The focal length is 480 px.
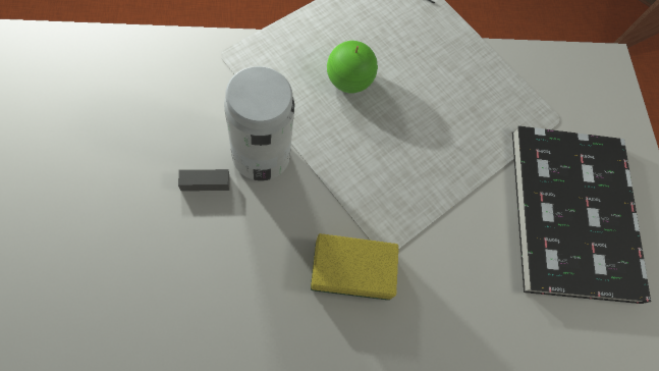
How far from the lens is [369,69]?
59.4 centimetres

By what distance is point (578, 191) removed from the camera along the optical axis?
60.1 cm

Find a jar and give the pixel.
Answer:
[260, 121]

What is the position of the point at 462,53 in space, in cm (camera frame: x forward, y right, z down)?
(68.4, 18.5, -18.3)

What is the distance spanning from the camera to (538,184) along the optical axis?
598 millimetres

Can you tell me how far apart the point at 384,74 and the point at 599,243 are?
337mm

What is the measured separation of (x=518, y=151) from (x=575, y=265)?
0.507 ft

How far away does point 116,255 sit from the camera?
20.60 inches

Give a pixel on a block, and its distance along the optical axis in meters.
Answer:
(204,179), 0.550 meters

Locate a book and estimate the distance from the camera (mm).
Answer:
[578, 217], 587 mm

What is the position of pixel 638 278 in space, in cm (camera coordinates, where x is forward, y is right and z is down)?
(56.6, 36.0, 10.9)

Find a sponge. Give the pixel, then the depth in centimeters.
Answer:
(354, 267), 51.9 centimeters

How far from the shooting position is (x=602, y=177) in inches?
24.13

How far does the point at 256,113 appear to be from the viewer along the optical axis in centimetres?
45.5

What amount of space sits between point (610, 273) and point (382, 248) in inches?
10.75

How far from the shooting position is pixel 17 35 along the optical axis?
2.015 feet

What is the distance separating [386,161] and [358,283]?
16.8 centimetres

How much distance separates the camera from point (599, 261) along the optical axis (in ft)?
1.864
